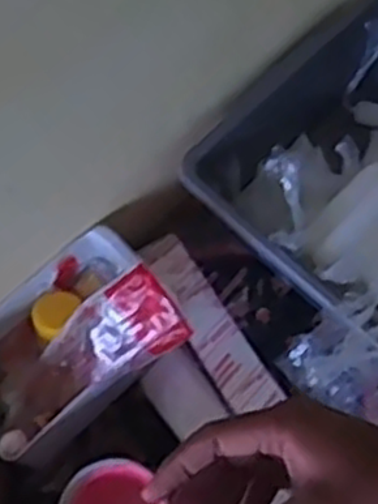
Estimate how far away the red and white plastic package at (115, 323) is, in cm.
71.7
